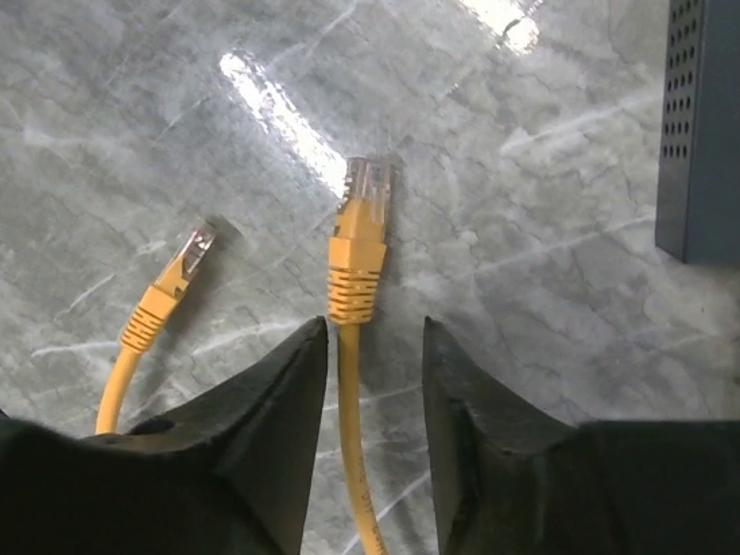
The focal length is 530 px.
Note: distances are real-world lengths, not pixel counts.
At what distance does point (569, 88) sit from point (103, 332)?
164 mm

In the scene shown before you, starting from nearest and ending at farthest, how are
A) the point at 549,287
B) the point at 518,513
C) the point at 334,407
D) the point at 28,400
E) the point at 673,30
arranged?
1. the point at 518,513
2. the point at 673,30
3. the point at 549,287
4. the point at 334,407
5. the point at 28,400

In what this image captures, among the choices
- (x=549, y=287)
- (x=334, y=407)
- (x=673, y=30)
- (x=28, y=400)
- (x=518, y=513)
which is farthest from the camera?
(x=28, y=400)

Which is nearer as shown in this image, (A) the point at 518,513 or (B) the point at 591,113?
(A) the point at 518,513

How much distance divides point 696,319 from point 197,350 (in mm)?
148

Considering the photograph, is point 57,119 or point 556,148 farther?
point 57,119

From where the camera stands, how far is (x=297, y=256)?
159 millimetres

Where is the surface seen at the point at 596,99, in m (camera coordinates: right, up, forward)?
(0.056, 0.044, 0.128)

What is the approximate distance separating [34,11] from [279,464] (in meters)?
0.158

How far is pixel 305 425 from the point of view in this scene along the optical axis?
116 mm

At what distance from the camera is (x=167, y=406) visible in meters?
0.184

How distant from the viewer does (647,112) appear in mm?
126

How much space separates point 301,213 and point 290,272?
0.018 m

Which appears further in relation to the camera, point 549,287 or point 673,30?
point 549,287

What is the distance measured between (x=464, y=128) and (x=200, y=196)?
0.267 ft

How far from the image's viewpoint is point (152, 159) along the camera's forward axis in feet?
0.536

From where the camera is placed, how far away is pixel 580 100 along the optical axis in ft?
0.424

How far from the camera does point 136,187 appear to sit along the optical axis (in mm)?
167

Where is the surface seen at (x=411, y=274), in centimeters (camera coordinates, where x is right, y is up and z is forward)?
(1.2, 0.1, 15.1)

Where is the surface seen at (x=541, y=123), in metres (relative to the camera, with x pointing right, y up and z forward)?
(0.044, 0.039, 0.133)

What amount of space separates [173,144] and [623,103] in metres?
0.126

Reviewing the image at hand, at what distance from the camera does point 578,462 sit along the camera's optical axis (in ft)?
0.108

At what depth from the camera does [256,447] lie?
0.255 feet
